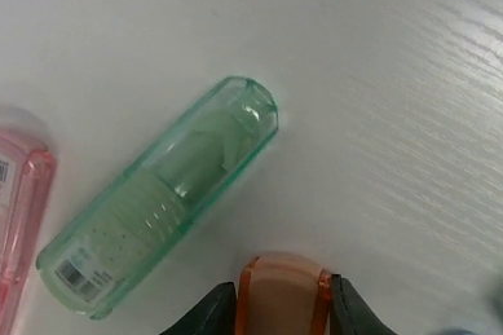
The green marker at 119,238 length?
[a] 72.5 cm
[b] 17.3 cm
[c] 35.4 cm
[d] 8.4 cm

d

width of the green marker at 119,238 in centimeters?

2.4 cm

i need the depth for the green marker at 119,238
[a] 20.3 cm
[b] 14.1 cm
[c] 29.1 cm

b

